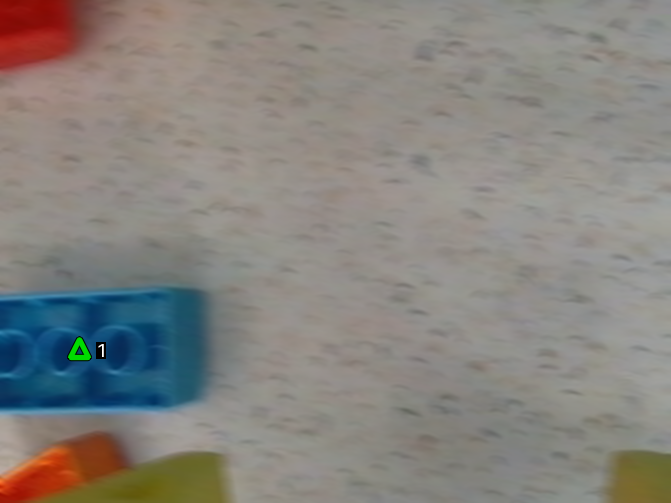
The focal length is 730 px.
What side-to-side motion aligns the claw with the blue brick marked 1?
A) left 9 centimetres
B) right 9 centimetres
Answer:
A
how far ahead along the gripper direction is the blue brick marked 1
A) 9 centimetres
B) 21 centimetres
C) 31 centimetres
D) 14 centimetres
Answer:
A
